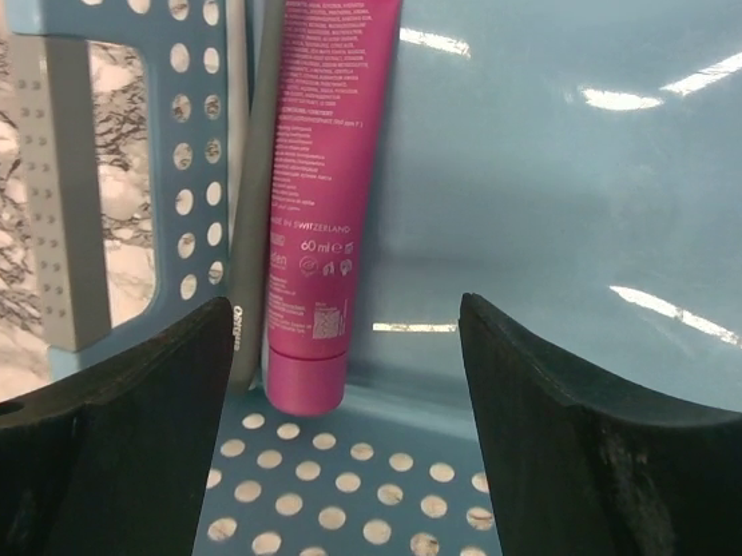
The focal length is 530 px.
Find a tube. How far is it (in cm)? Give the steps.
Location: (340, 14)
Edges: (273, 185), (368, 196)
Span in pixels = √((368 − 273)² + (196 − 185)²) = 96 px
Physical span ≈ 3.2 cm
Depth = focal length × physical span ÷ span in pixels = 530 × 3.2 ÷ 96 = 17.7 cm
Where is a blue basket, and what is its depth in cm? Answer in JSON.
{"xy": [379, 476], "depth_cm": 18.2}
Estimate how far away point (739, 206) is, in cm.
15.5
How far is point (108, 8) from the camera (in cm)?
12.9
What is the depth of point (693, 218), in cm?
15.9
